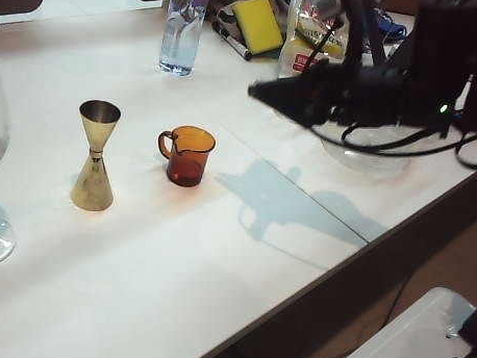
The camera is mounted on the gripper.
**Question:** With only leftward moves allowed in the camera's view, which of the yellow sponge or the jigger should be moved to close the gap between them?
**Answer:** the yellow sponge

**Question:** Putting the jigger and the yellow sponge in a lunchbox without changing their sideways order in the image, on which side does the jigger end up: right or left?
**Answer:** left

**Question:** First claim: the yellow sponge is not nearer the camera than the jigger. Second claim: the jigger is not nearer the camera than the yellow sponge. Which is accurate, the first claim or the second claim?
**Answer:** the first claim

